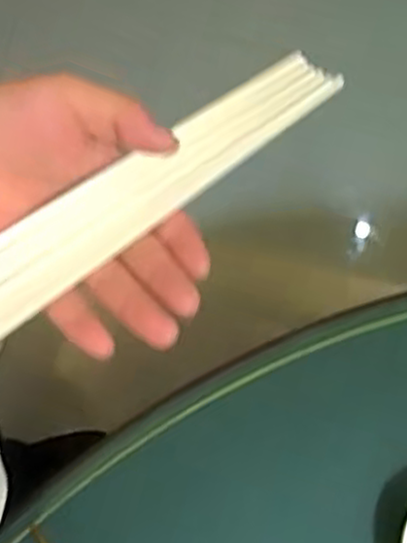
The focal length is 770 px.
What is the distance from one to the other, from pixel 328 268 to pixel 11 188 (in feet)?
4.392

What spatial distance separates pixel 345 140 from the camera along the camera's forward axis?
1823mm

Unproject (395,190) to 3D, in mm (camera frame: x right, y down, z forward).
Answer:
(438, -185, 1768)

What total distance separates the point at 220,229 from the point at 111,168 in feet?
4.422

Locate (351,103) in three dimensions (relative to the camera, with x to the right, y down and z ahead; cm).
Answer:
(35.1, -40.2, 184.3)

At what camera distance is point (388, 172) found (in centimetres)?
180.7

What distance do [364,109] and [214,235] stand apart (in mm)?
494

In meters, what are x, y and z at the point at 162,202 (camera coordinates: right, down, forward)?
(-0.022, -0.037, 0.403)

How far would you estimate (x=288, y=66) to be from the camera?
0.440 meters

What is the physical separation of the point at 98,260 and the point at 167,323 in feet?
0.180

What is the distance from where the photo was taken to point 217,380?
68.6cm

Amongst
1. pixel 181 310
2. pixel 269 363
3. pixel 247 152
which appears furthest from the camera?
pixel 269 363

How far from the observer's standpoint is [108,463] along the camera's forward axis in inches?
26.05

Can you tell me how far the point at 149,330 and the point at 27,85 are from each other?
13.4 centimetres

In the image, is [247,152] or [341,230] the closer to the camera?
[247,152]

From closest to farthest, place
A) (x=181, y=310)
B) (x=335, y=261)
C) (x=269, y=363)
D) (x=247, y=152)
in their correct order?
(x=181, y=310) < (x=247, y=152) < (x=269, y=363) < (x=335, y=261)

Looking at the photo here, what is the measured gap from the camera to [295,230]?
1.723 meters

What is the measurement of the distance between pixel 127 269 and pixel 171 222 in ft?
0.112

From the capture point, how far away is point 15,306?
1.237ft

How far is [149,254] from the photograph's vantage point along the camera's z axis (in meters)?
0.388

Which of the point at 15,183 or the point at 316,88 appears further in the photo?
the point at 316,88

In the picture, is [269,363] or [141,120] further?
[269,363]

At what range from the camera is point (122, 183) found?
0.404 m
